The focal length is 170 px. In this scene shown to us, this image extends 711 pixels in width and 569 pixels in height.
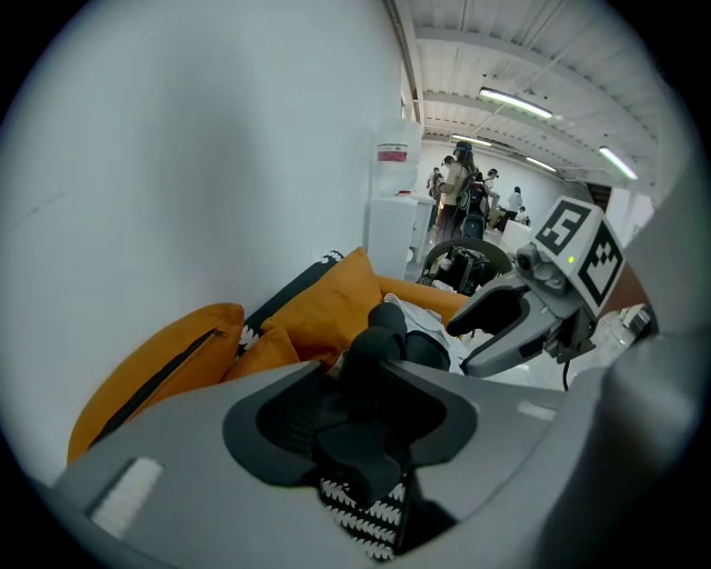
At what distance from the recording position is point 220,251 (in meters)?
0.29

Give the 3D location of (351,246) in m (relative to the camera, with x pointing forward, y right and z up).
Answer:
(0.952, -0.015, 0.208)

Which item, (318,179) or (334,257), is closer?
(318,179)

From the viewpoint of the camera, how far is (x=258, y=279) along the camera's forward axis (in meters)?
0.40

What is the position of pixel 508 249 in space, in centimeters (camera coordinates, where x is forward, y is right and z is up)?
(317.9, 372.3, 79.1)

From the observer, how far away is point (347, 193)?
2.496 feet

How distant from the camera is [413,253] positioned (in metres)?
2.17

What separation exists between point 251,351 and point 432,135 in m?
6.47

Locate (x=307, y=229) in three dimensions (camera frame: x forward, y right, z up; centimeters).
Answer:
(55.1, -16.2, 18.1)

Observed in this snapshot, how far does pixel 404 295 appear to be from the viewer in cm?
72.3

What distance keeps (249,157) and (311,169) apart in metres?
0.24

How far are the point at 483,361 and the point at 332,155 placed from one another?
0.75m

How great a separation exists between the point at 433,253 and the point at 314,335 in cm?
102.8

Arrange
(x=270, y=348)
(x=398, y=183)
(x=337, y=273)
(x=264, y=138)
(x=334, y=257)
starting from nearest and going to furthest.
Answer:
(x=270, y=348), (x=264, y=138), (x=337, y=273), (x=334, y=257), (x=398, y=183)

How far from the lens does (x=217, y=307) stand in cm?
20.0

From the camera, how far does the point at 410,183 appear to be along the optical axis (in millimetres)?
915

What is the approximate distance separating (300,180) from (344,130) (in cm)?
39.4

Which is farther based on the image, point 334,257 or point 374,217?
point 374,217

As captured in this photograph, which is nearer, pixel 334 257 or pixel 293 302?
pixel 293 302

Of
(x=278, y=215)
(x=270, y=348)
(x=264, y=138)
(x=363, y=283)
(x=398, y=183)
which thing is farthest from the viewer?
(x=398, y=183)

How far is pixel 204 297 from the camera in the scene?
27.1cm

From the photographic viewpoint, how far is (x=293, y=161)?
0.41 meters

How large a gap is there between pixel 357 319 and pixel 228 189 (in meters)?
0.46
